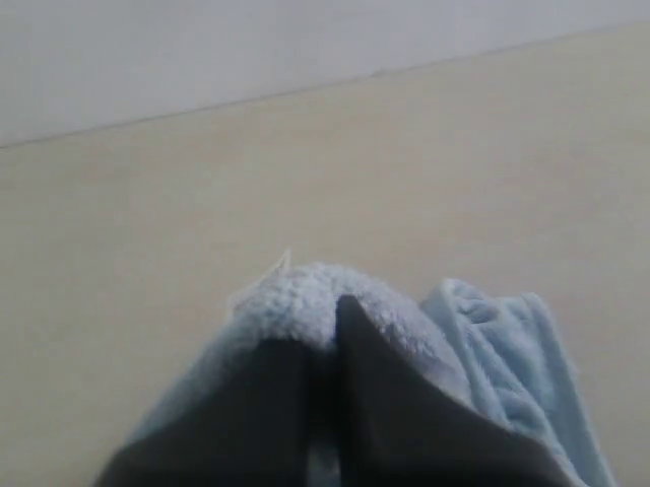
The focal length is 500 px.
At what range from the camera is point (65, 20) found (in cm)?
54.2

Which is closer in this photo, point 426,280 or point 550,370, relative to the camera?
point 550,370

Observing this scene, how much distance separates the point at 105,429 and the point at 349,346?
16.89 inches

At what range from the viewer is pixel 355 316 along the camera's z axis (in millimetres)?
104

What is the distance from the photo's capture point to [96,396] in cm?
45.6

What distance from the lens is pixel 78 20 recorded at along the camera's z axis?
54.6cm

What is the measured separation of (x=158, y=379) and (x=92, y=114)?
36.8cm

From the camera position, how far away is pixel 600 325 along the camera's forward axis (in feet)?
1.61

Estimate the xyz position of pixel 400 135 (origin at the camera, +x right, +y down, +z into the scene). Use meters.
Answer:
(0.103, -0.114, 0.664)

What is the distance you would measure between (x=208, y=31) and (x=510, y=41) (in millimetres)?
453

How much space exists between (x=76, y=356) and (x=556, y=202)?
54.4 cm

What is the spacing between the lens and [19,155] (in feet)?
2.12

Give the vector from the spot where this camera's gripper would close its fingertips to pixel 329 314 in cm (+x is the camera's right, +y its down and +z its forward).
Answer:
(0.0, -1.2, -1.4)

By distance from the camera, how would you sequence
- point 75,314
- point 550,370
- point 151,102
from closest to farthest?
point 550,370, point 75,314, point 151,102

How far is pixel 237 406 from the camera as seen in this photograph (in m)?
0.07

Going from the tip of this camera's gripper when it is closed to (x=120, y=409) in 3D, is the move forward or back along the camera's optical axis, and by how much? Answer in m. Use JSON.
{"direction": "forward", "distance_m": 0.329}

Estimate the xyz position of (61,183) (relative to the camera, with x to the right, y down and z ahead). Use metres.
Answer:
(-0.319, -0.046, 0.615)

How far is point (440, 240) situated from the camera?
1.836ft

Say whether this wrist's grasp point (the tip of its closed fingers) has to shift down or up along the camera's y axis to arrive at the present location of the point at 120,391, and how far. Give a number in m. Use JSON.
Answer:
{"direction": "down", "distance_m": 0.123}

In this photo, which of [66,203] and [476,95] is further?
[476,95]

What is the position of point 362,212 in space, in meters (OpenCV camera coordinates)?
(0.046, -0.010, 0.584)

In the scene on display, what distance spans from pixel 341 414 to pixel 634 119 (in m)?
0.75

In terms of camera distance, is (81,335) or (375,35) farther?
(375,35)

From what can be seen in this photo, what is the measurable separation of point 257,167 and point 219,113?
0.12 m

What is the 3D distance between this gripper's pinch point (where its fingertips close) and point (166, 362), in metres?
0.40

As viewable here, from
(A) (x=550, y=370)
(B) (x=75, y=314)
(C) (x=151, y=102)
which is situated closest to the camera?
(A) (x=550, y=370)

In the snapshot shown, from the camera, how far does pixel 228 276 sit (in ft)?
1.74
